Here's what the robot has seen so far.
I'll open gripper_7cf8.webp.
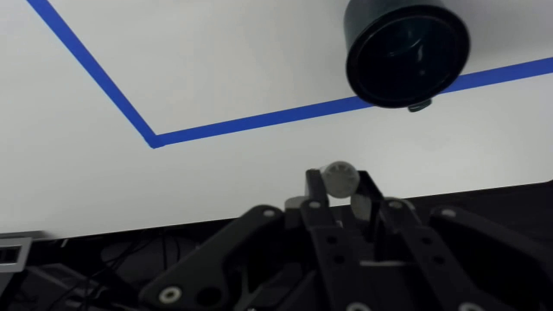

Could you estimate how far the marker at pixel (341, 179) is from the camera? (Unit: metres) Roughly 0.160 m
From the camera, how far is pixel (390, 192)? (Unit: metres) Roughly 0.576 m
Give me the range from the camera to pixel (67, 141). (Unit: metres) Roughly 0.528 m
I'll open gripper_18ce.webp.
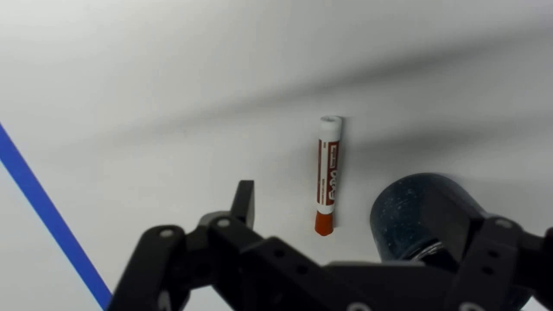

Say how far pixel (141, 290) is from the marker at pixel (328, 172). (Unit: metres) Roughly 0.216 m
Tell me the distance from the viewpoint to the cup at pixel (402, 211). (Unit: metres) Roughly 0.258 m
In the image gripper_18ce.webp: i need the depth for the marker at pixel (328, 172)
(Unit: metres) Roughly 0.283 m
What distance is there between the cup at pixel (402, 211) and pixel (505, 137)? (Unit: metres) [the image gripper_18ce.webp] Roughly 0.115 m
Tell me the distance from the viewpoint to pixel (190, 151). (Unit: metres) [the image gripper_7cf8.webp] Roughly 0.522 m
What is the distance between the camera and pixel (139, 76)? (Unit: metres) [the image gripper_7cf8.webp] Roughly 0.421 m
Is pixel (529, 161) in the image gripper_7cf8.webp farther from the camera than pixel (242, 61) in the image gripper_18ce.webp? Yes
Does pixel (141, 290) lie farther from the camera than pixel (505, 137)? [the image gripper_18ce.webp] No
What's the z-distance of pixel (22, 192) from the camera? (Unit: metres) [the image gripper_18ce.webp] Roughly 0.323 m
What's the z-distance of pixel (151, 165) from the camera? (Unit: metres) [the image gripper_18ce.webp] Roughly 0.302 m
